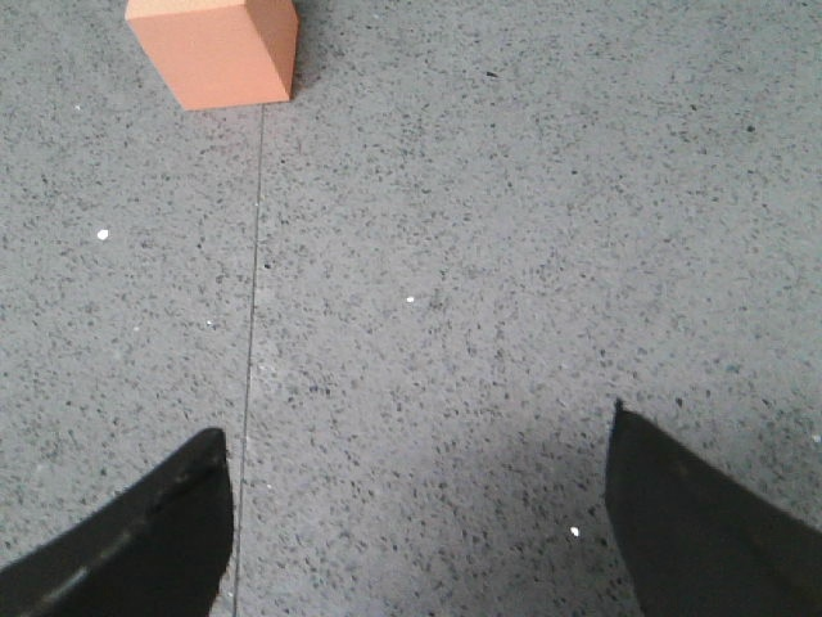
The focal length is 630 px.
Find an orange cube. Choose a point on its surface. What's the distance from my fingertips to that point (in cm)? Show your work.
Where the fingertips would meet: at (423, 467), depth ≈ 11.7 cm
Orange cube: at (221, 52), depth ≈ 31.2 cm
Forward = object depth − fingertip depth = 31.2 − 11.7 = 19.5 cm
Right of the fingertips ≈ -9.4 cm
Down from the fingertips ≈ -15.0 cm
Total distance = √(forward² + right² + down²) = √(19.5² + (-9.4)² + (-15.0)²) = 26.3 cm
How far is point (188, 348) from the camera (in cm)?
28.6
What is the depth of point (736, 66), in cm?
31.3
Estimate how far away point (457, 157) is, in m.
0.311
